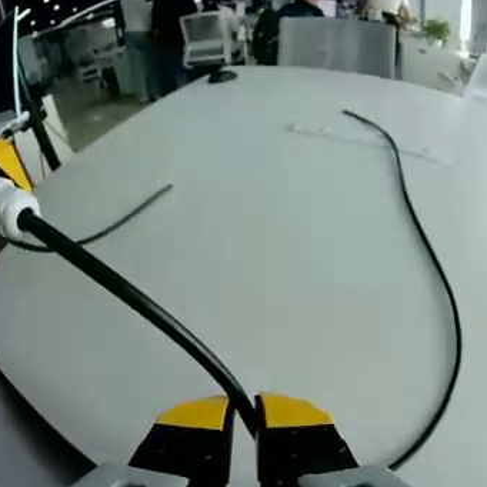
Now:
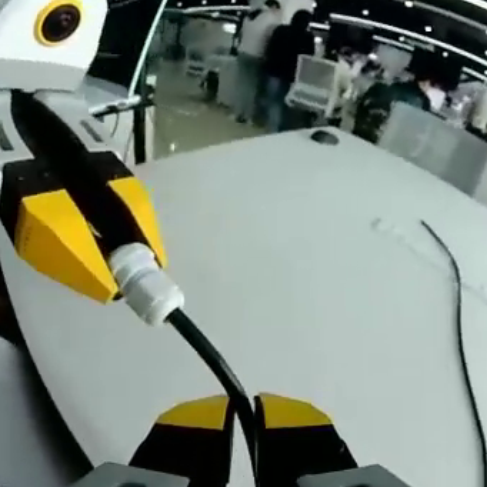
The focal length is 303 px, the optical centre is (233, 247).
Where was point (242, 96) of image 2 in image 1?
[143, 79]
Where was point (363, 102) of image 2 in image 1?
[257, 35]
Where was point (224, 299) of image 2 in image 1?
[159, 247]
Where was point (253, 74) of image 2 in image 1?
[147, 54]
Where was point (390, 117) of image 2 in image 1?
[281, 32]
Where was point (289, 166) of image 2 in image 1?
[193, 113]
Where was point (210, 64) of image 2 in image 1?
[102, 63]
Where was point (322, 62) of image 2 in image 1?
[203, 15]
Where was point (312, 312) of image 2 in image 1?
[249, 225]
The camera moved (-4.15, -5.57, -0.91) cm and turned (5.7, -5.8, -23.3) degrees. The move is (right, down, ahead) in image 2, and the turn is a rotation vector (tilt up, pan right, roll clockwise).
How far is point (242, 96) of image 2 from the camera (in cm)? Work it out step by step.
Same point in image 1: (143, 79)
Lens distortion: too large to triangulate
Depth ≈ 340.6 cm
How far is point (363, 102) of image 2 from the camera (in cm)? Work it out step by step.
Same point in image 1: (257, 35)
Lens distortion: too large to triangulate
Depth ≈ 220.4 cm
